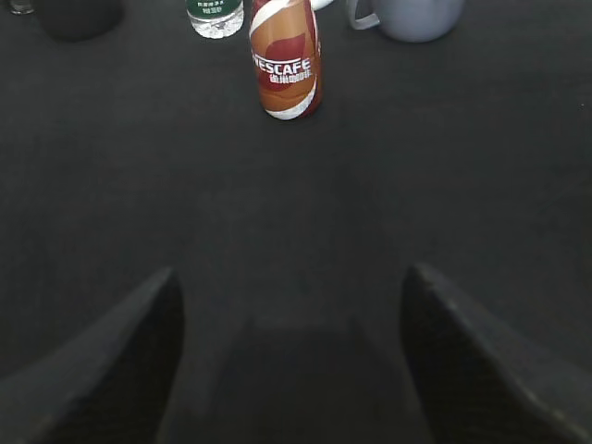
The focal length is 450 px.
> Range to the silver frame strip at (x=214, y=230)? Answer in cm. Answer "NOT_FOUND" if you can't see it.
NOT_FOUND
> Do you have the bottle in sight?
Yes.
